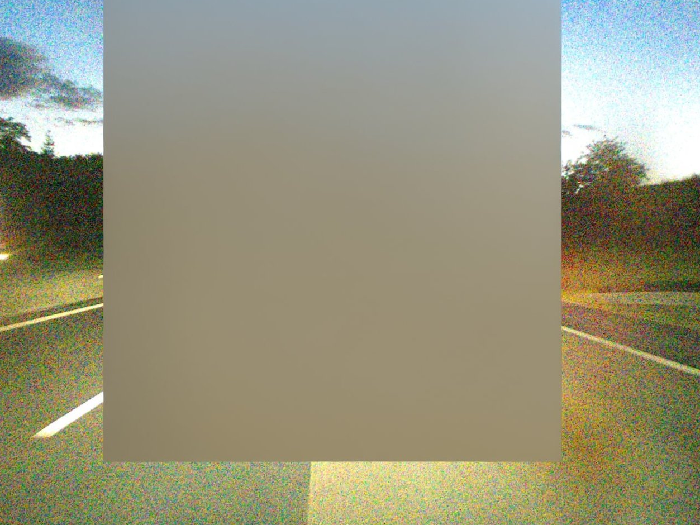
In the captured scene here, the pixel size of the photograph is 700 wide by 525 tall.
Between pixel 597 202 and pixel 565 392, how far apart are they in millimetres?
43565

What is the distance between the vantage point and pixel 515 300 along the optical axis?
1619 centimetres

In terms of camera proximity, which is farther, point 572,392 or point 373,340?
point 373,340

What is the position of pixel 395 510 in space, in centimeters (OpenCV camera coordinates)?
(28, 144, 551)

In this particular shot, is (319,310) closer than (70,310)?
No

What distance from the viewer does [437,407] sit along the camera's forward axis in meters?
9.09

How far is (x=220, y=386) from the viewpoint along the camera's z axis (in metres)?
10.3

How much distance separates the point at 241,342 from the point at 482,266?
4.50 m

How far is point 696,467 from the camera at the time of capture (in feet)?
21.6

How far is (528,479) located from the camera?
20.3ft

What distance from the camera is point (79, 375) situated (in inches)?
429

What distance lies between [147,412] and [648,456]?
4470 millimetres

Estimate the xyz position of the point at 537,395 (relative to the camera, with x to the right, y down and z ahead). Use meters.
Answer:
(2.06, 1.40, 9.98)

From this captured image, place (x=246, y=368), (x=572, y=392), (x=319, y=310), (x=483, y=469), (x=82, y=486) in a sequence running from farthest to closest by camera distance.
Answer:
(x=319, y=310)
(x=246, y=368)
(x=572, y=392)
(x=483, y=469)
(x=82, y=486)

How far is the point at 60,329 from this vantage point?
16.8 m

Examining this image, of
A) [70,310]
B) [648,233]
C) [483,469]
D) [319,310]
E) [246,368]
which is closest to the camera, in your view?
[483,469]

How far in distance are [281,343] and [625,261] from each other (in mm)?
28689

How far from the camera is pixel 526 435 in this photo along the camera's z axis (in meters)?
7.70

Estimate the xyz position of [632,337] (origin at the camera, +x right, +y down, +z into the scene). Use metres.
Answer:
(5.31, 1.35, 17.05)

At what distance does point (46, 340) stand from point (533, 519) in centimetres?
1126

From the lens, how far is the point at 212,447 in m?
7.13

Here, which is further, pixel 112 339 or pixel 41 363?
pixel 112 339

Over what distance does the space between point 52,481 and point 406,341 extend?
33.1 feet
